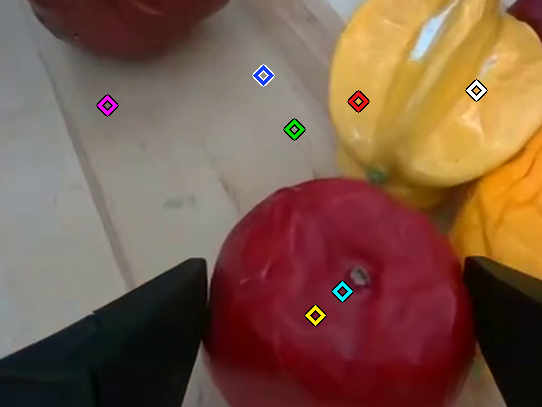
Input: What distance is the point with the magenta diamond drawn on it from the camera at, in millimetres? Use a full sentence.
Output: The depth at the point with the magenta diamond drawn on it is 181 millimeters.
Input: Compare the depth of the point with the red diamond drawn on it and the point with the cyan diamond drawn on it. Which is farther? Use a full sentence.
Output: Ranking the point with the red diamond drawn on it and the point with the cyan diamond drawn on it by depth, the farther comes out as the point with the red diamond drawn on it.
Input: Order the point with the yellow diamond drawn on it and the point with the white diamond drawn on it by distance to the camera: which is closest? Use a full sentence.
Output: In this photo, of the point with the yellow diamond drawn on it and the point with the white diamond drawn on it, the one closer to the camera is the point with the yellow diamond drawn on it.
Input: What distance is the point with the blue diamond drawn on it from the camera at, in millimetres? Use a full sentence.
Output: Seen from the camera, the point with the blue diamond drawn on it lies at a depth of 191 millimeters.
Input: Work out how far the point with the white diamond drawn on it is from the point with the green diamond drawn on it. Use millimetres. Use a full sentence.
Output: The straight-line distance between the point with the white diamond drawn on it and the point with the green diamond drawn on it is 73 millimeters.
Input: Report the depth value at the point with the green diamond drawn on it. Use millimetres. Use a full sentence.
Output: The point with the green diamond drawn on it has a depth from the camera of 178 millimeters.
